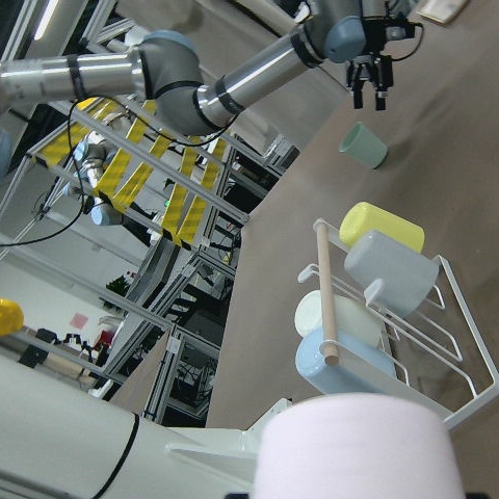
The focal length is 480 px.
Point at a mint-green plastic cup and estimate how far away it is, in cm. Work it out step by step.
Location: (360, 145)
Edge pixels: (356, 159), (373, 134)
Apparent span = √((373 − 356)² + (159 − 134)²) = 30 px
True span ≈ 6.3 cm
Distance from the camera = focal length × true span ÷ apparent span = 480 × 6.3 ÷ 30 = 100.8 cm
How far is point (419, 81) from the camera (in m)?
1.110
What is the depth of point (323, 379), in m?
0.473
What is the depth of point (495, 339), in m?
0.514
